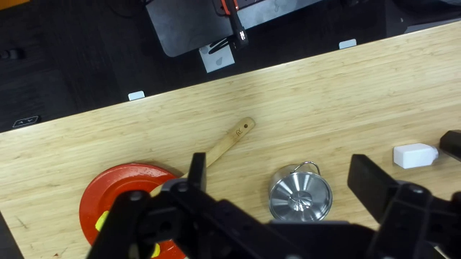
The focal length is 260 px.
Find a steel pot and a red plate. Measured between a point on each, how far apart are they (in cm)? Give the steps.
Steel pot: pixel (300, 190), depth ≈ 49.7 cm
Red plate: pixel (128, 176), depth ≈ 53.7 cm
Difference in the image plane ≈ 33.8 cm
Depth difference = 53.7 - 49.7 = 4.0 cm
Straight-line distance = sqrt(difference in the image plane^2 + depth difference^2) = sqrt(33.8^2 + 4.0^2) = 34.0 cm
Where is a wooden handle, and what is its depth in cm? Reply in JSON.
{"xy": [244, 126], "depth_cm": 51.4}
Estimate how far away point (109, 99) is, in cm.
136.4
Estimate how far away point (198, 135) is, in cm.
52.9
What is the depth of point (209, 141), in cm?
53.3
